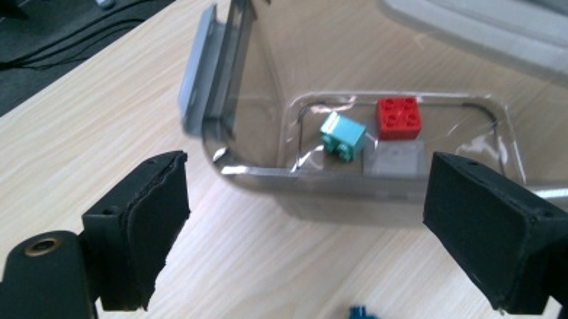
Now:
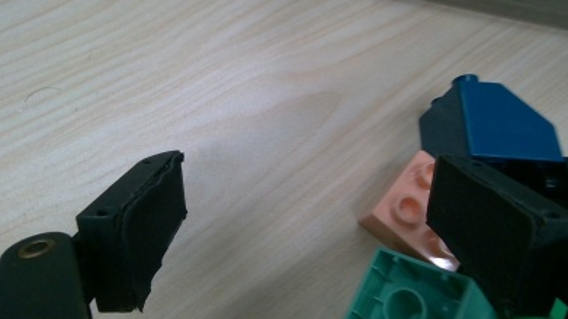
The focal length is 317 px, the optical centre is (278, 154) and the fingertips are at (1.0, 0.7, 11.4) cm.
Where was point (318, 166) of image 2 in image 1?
out of view
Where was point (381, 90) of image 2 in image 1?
[319, 297]
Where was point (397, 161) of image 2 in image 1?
out of view
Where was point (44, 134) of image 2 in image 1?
out of view
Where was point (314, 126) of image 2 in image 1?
out of view
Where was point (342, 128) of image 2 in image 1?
out of view
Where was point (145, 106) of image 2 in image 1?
out of view
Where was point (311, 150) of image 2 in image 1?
out of view
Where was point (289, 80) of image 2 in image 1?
[263, 299]
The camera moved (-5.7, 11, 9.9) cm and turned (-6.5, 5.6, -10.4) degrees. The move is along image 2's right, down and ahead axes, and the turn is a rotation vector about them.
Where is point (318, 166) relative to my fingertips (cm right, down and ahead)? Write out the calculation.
Match in image 1: out of view, so can't triangulate
Depth: about 13.2 cm
Right of the camera = (x - centre x) * depth / focal length = (318 - 278) * 13.2 / 317 = 1.7 cm
Down from the camera = (y - centre y) * depth / focal length = (166 - 154) * 13.2 / 317 = 0.5 cm
Offset = (right, down, depth) - fingertips = (1.7, 0.5, 13.2) - (1.0, 0.7, 11.4) = (0.7, -0.2, 1.8) cm
Between the fingers? no
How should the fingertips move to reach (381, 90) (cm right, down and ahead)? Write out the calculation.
Match in image 1: (319, 297)
Lens distortion: small
Without the rotation = (319, 297) rotated by (6.5, -5.6, 10.4) degrees = (265, 257)
Shift in y = 257 - 90 = 167 px
Pixels from centre = 257 - 154 = 103 px
Depth = (focal length * move down - pixels from centre * move ahead) / shift = (317 * 11 - 103 * 9.9) / 167 = (3487 - 1019.7) / 167 = 2467.3 / 167 = 14.8 cm
Right of the camera = (x - centre x) * depth / focal length = (381 - 278) * 14.8 / 317 = 4.8 cm
Down from the camera = (y - centre y) * depth / focal length = (90 - 154) * 14.8 / 317 = -3.0 cm
Offset = (right, down, depth) - fingertips = (4.8, -3.0, 14.8) - (1.0, 0.7, 11.4) = (3.8, -3.7, 3.4) cm
Between the fingers? no
